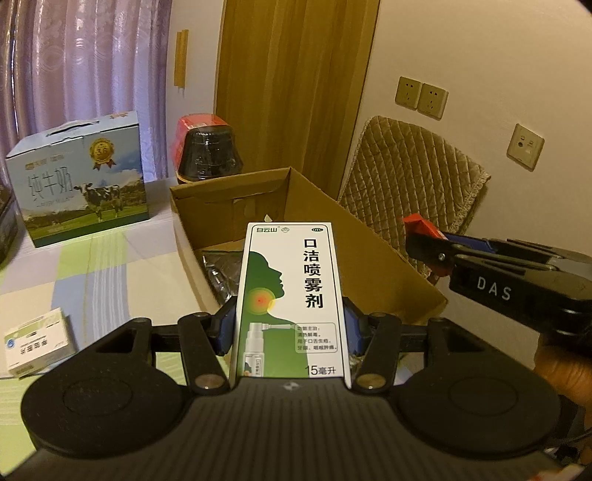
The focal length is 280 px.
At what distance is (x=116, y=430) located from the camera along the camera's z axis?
1.46 inches

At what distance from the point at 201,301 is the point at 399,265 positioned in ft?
0.806

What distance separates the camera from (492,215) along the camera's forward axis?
1.915ft

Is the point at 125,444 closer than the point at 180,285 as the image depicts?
Yes

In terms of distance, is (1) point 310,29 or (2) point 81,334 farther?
(1) point 310,29

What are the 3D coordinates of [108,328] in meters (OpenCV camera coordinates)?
(-0.256, 0.130, 0.310)

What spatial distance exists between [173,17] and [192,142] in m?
0.972

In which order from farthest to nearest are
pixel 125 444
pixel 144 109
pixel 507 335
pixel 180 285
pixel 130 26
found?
pixel 144 109 → pixel 130 26 → pixel 507 335 → pixel 180 285 → pixel 125 444

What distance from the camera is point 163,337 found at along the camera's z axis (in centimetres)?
8.8

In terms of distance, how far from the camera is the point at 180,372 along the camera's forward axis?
0.290 meters

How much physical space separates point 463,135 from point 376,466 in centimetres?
78.0

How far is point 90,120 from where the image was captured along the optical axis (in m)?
0.397

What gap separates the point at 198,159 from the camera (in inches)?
18.02

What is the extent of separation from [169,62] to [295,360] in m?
1.332

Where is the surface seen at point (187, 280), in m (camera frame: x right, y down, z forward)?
(-0.163, 0.070, 0.409)

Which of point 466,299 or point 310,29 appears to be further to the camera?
point 466,299

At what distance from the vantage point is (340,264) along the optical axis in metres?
0.420

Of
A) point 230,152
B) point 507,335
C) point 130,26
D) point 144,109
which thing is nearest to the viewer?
point 230,152

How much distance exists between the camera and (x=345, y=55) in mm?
709

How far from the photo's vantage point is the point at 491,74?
1.527ft

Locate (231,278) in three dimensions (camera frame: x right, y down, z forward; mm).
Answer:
(-83, 58, 373)

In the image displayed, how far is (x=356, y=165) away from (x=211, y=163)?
539 mm

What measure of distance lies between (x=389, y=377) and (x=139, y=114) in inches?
57.84
